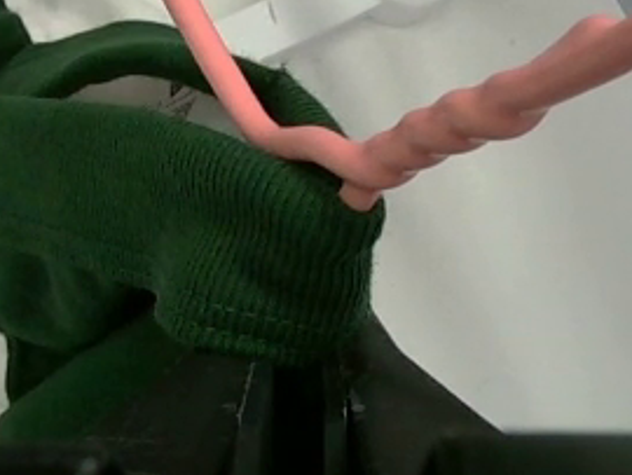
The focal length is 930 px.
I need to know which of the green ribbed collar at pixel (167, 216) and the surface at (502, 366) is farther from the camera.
The surface at (502, 366).
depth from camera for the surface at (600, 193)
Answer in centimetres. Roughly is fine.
58 centimetres.
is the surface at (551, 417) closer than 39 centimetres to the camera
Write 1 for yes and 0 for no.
0
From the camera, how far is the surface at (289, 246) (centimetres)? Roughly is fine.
11 centimetres.
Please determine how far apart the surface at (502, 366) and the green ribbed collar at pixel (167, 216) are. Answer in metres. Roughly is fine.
0.44 metres.
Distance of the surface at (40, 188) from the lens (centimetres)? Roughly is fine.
14 centimetres.
